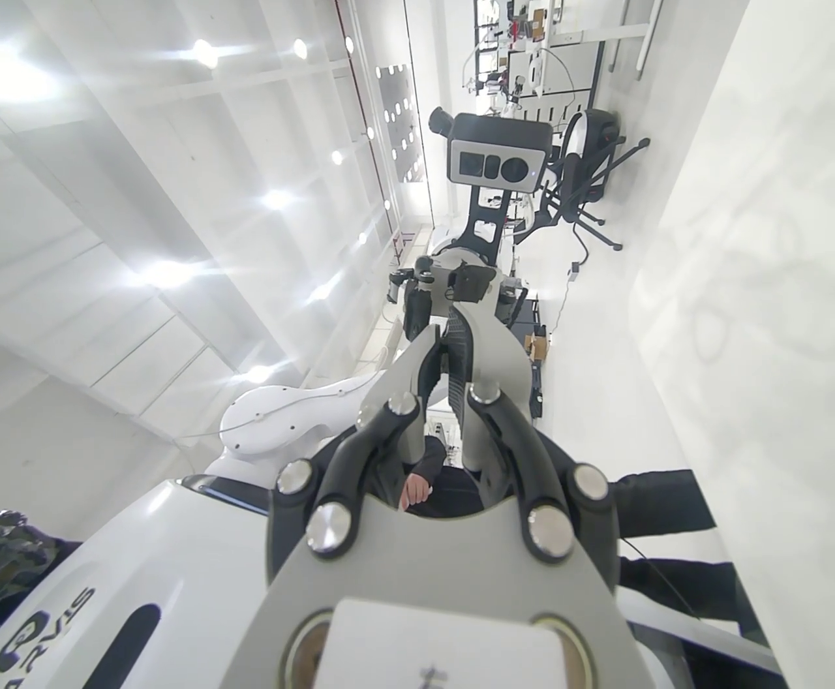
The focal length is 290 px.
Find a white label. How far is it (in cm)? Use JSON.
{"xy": [378, 644], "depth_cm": 4.5}
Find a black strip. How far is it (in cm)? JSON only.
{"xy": [122, 654], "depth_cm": 23.4}
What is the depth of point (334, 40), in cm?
477.8
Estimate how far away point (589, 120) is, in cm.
214.3
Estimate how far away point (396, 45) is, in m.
5.167
